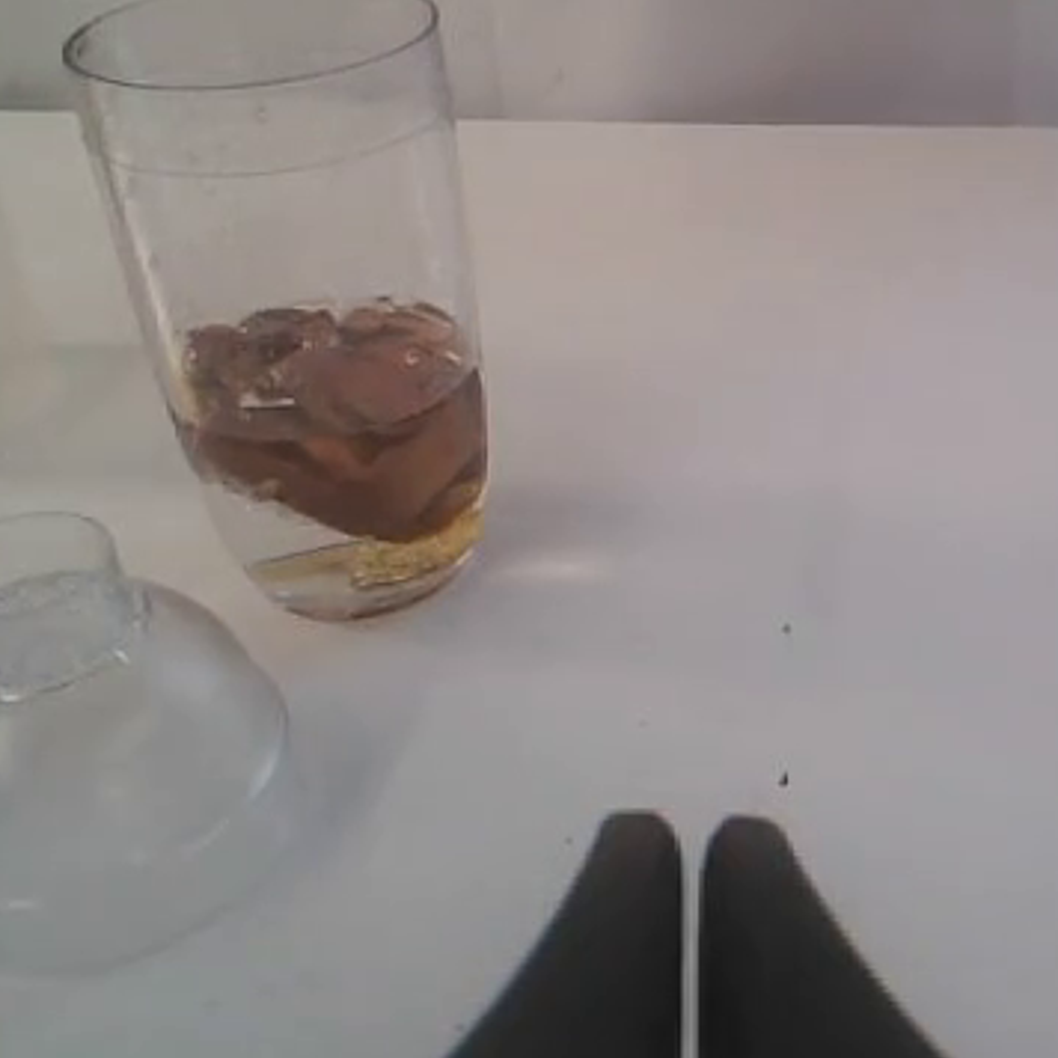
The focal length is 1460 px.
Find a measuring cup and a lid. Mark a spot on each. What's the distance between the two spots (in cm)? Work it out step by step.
Measuring cup: at (304, 292), depth ≈ 34.3 cm
Lid: at (84, 741), depth ≈ 30.6 cm
Offset across the image ≈ 10.7 cm
Depth offset = 34.3 − 30.6 = 3.7 cm
Distance = √(offset across the image² + depth offset²) = √(10.7² + 3.7²) = 11.3 cm
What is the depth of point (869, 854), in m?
0.335
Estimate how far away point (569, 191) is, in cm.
65.6
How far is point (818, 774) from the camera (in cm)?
35.5
